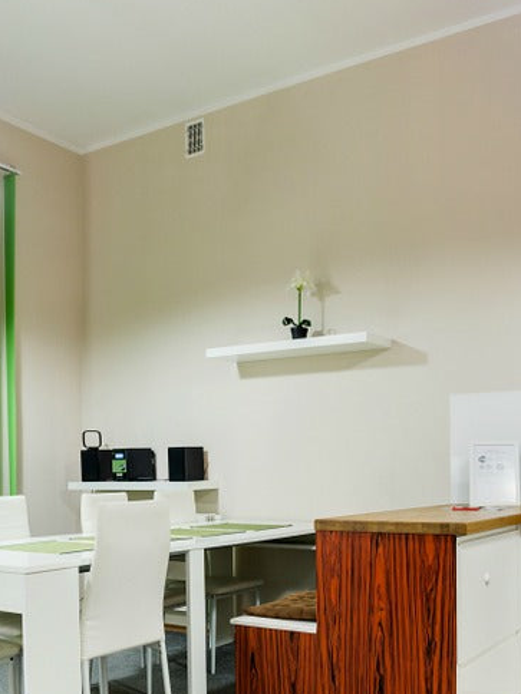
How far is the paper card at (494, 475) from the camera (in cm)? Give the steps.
Edge pixels: (494, 443), (494, 507)
True size ≈ 29.5 cm
Apparent size = 507 - 443 = 64 px
Focal length ≈ 760 px
Depth = focal length * true size / apparent size = 760 * 29.5 / 64 = 350.3 cm
